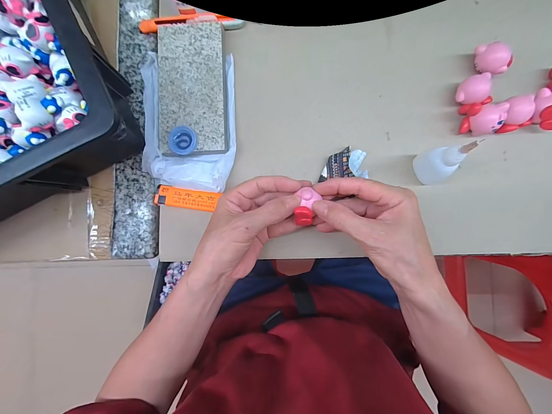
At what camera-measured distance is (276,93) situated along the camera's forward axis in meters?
0.302

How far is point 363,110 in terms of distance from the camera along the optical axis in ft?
0.966

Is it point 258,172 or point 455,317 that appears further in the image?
point 258,172

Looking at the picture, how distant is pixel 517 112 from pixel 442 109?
6.6cm

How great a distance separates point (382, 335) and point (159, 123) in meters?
0.389

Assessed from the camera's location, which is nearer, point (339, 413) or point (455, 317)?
point (339, 413)

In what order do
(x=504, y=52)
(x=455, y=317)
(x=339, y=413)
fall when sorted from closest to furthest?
(x=339, y=413) < (x=455, y=317) < (x=504, y=52)

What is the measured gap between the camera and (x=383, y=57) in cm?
29.2

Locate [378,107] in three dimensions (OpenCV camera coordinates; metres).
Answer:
(0.119, -0.115, 0.293)

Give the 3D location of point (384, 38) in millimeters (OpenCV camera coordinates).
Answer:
(126, -195, 294)

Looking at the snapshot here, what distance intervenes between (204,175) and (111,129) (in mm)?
108

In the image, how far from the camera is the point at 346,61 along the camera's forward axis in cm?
29.5

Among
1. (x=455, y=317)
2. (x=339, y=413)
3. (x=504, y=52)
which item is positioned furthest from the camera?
(x=504, y=52)

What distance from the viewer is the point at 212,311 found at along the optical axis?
25.6cm

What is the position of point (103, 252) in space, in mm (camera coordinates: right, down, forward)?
(-197, 52, 289)

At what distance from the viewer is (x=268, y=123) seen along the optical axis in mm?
299

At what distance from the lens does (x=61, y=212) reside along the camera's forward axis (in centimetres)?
28.8

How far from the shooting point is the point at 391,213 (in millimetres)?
216

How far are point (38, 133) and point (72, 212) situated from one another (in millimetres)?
106

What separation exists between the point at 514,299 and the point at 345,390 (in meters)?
1.066

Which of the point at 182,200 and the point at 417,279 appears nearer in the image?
the point at 417,279

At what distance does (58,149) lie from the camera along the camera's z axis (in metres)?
0.196

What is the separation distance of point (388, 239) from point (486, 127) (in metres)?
0.177
